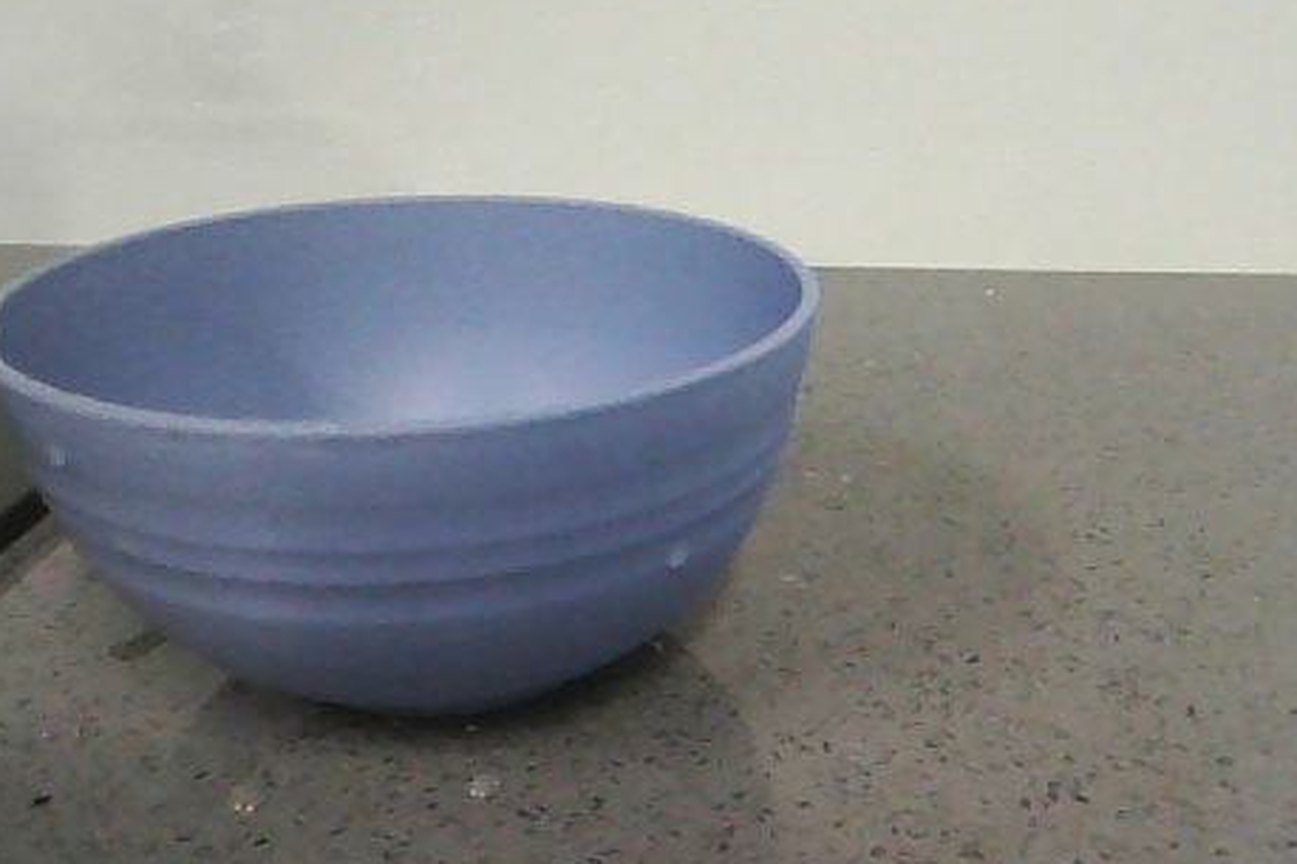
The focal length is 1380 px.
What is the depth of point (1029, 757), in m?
0.254
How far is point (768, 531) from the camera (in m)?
0.339
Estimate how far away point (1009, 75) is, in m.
0.532
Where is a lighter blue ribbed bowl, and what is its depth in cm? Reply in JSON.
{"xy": [395, 434], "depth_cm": 19.4}
